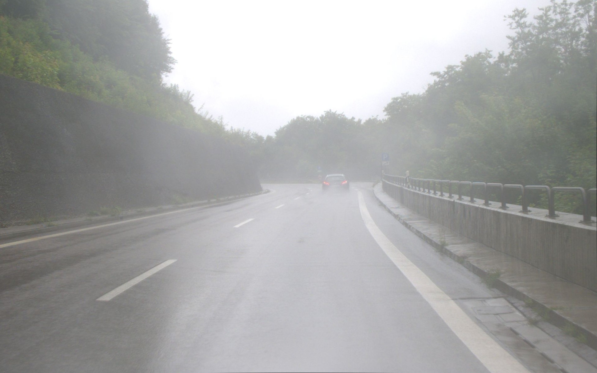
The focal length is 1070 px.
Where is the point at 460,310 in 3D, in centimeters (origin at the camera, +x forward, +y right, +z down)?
(1173, 181, 139)

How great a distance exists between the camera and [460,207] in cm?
2387

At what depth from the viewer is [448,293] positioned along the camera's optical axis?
1333cm

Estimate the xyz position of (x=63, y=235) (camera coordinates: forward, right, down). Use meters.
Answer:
(26.51, -5.80, 1.29)

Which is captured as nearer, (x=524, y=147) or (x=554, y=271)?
(x=554, y=271)

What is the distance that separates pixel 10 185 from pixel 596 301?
19.8 m

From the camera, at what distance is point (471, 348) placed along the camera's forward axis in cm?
933

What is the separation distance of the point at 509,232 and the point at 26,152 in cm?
1752

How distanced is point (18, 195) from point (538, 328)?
67.7 ft

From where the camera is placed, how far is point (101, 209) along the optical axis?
36573 mm

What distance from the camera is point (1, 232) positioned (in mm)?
24148

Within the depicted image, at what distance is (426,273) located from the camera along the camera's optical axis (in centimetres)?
1597

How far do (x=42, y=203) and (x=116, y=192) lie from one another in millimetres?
9804

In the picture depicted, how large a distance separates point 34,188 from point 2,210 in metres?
3.09

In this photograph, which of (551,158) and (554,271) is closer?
(554,271)

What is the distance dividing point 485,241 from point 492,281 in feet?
21.5

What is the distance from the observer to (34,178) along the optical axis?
30.7 meters

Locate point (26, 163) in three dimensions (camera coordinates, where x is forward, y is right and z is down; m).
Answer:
(30.44, -7.70, -0.55)

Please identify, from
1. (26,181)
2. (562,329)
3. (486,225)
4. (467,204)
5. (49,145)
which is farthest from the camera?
(49,145)

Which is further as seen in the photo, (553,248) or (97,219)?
(97,219)

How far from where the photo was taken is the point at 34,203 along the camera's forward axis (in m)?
29.7

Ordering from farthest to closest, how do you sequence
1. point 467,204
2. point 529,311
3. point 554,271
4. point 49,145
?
point 49,145 > point 467,204 > point 554,271 > point 529,311

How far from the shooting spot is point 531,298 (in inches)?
461
